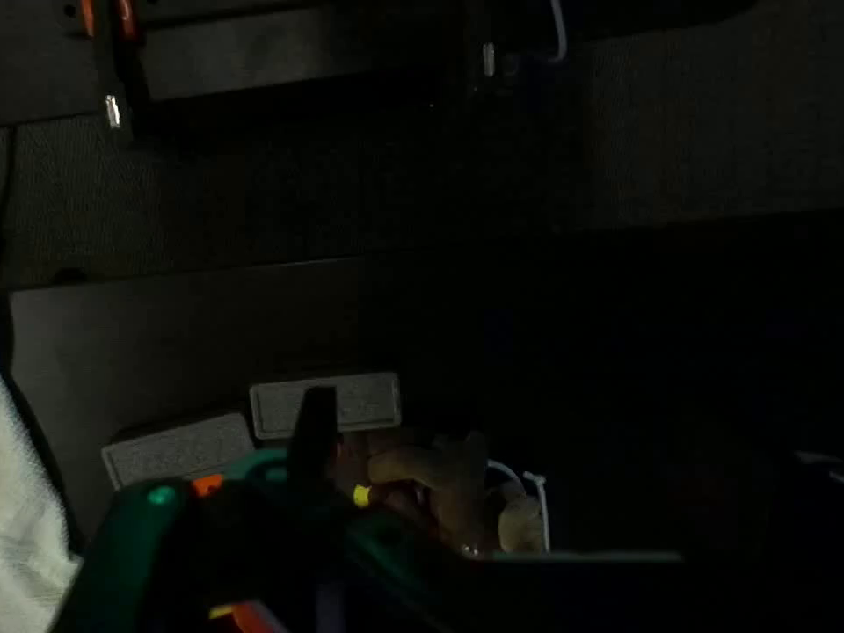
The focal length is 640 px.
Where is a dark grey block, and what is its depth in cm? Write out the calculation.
Position in the image: (188, 451)
Edge pixels: (109, 472), (249, 436)
Span in pixels = √((249 - 109)² + (472 - 436)²) = 145 px
True span ≈ 12.2 cm
Depth = focal length · true span / span in pixels = 640 · 12.2 / 145 = 53.8 cm
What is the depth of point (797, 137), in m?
1.259
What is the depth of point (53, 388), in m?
0.555
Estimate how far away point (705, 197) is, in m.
1.284
